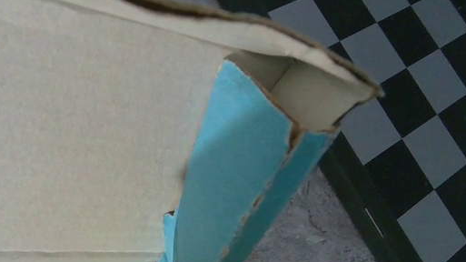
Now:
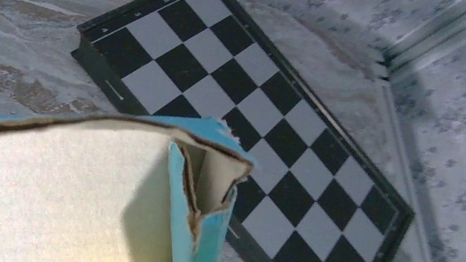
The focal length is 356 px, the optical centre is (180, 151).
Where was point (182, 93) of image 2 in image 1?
[339, 41]
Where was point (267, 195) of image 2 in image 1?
[434, 189]
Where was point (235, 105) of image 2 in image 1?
[406, 67]
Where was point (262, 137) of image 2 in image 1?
[437, 114]
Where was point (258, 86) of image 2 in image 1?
[439, 48]
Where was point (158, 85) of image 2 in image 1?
[311, 26]
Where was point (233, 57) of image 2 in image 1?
[411, 6]
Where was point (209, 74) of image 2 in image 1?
[376, 22]
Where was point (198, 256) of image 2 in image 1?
moved
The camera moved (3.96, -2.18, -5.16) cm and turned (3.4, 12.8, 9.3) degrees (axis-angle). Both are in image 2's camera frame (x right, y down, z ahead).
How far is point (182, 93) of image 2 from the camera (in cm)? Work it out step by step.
Same point in image 1: (339, 41)
Lens distortion: small
Corrected for the turn = (339, 41) rotated by (-3.4, -12.8, -9.3) degrees = (233, 54)
Disparity in x = 233 − 182 = 51 px
Pixels from centre = 233 − 180 = 53 px
Depth = (focal length × move right − pixels from centre × move ahead) / disparity = (356 × 3.96 − 53 × (-5.16)) / 51 = (1409.76 − (-273.48)) / 51 = 1683.24 / 51 = 33.0 cm
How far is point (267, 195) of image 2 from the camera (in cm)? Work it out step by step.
Same point in image 1: (434, 189)
Lens distortion: small
Corrected for the turn = (434, 189) rotated by (-3.4, -12.8, -9.3) degrees = (334, 174)
Disparity in x = 334 − 267 = 67 px
Pixels from centre = 334 − 180 = 154 px
Depth = (focal length × move right − pixels from centre × move ahead) / disparity = (356 × 3.96 − 154 × (-5.16)) / 67 = (1409.76 − (-794.64)) / 67 = 2204.4 / 67 = 32.9 cm
